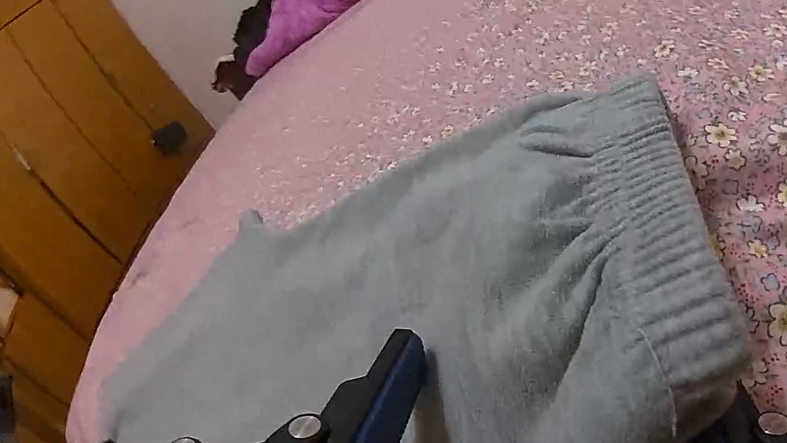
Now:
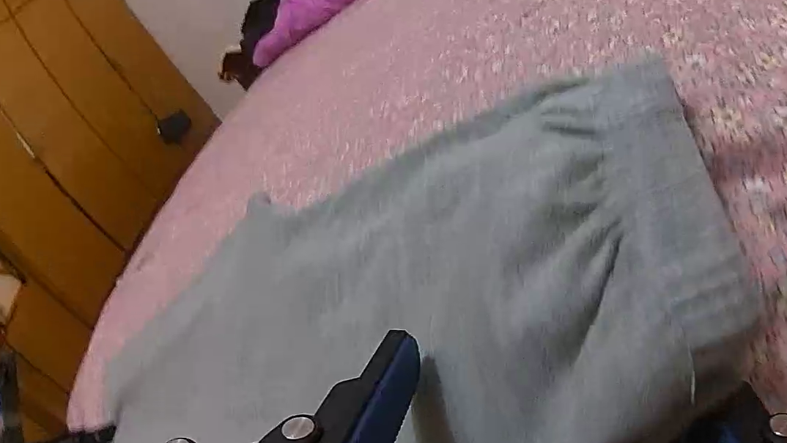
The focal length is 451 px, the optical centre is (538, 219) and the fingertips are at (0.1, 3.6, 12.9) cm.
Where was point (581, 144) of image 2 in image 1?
[567, 166]
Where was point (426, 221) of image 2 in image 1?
[415, 242]
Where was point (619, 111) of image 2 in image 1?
[606, 131]
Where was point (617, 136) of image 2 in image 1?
[604, 157]
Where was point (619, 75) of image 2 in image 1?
[607, 94]
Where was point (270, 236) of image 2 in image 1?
[263, 253]
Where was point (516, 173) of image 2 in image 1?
[503, 195]
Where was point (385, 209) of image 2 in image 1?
[376, 228]
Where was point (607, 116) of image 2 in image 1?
[594, 136]
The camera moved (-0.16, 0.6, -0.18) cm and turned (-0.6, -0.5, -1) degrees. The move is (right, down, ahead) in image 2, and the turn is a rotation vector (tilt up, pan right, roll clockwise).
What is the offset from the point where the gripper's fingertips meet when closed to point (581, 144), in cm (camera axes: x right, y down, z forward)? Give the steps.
In image 1: (567, 166)
Lens distortion: small
Corrected for the turn = (567, 166) rotated by (0.6, 0.5, 1) degrees = (572, 162)
Shift in y = 162 - 144 = 18 px
Pixels from centre = 162 - 219 = -57 px
Depth = (focal length * move down - pixels from centre * move ahead) / shift = (451 * 0.6 - (-57) * (-0.18)) / 18 = (270.6 - 10.26) / 18 = 260.34 / 18 = 14.5 cm
Right of the camera = (x - centre x) * depth / focal length = (581 - 538) * 14.5 / 451 = 1.4 cm
Down from the camera = (y - centre y) * depth / focal length = (144 - 219) * 14.5 / 451 = -2.4 cm
Offset = (right, down, depth) - fingertips = (1.4, -2.4, 14.5) - (0.1, 3.6, 12.9) = (1.3, -6.0, 1.6) cm
Between the fingers? no
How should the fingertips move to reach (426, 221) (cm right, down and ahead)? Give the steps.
In image 1: (415, 242)
Lens distortion: too large to triangulate
Estimated depth ≈ 16.7 cm
Right of the camera ≈ -4.3 cm
Down from the camera ≈ 0.1 cm
Offset = (right, down, depth) - fingertips = (-4.3, 0.1, 16.7) - (0.1, 3.6, 12.9) = (-4.4, -3.5, 3.8) cm
Between the fingers? no
